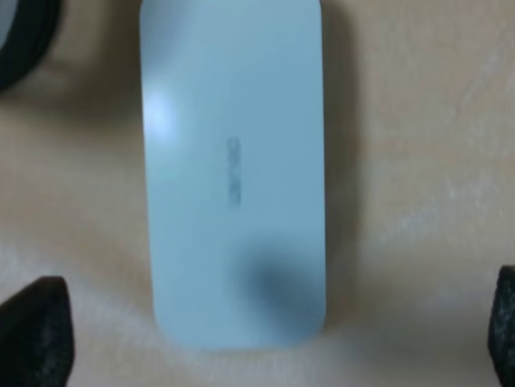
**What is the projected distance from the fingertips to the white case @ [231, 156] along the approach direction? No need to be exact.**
~3 in

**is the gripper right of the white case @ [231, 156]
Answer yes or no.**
yes

